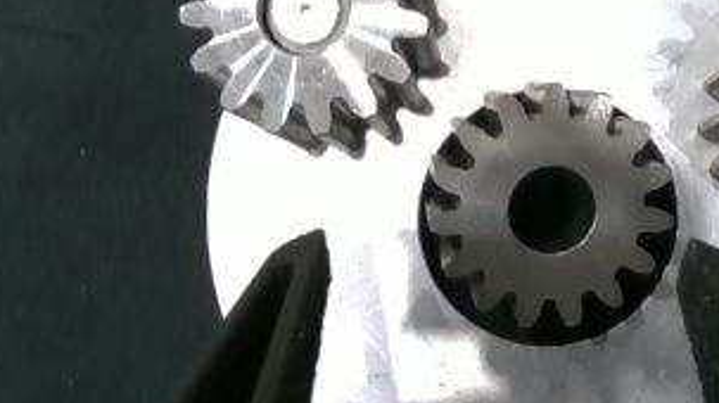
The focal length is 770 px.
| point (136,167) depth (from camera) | 17 centimeters |
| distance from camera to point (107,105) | 17 centimeters |
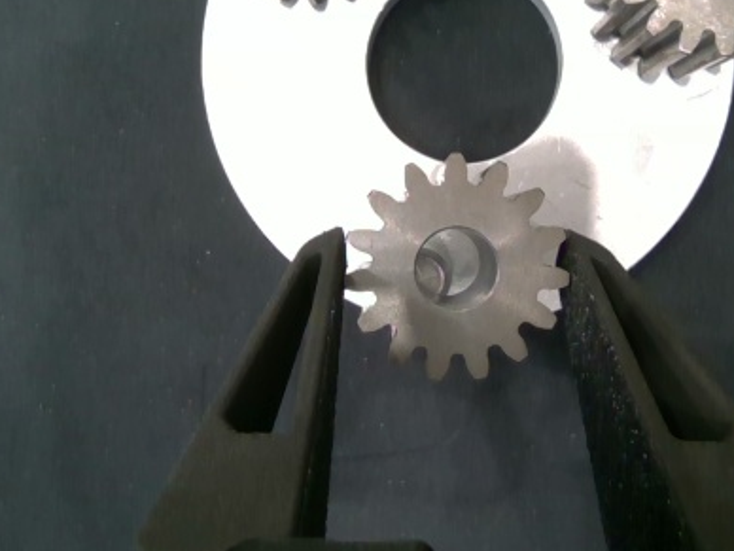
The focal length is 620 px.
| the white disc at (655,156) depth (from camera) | 16 centimeters |
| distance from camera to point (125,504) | 19 centimeters |
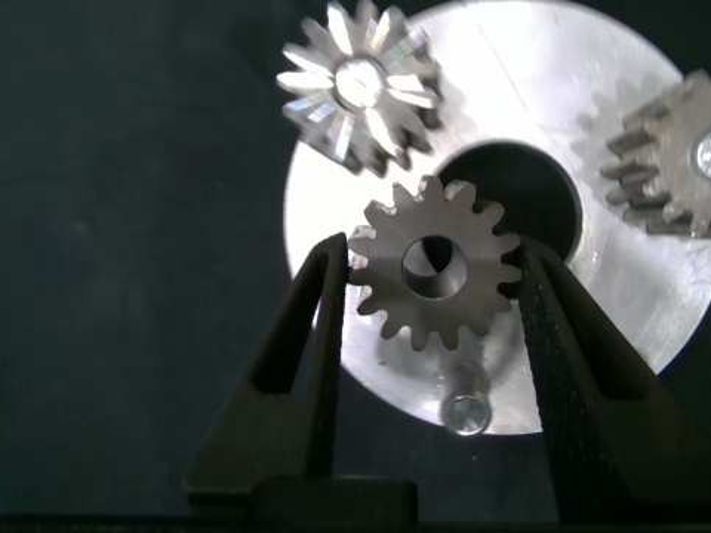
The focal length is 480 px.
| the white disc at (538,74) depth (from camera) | 14 centimeters |
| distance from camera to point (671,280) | 14 centimeters |
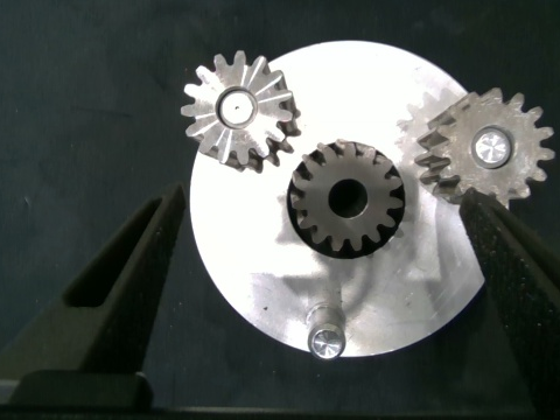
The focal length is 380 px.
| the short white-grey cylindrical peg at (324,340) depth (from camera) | 14 centimeters |
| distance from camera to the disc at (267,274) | 17 centimeters |
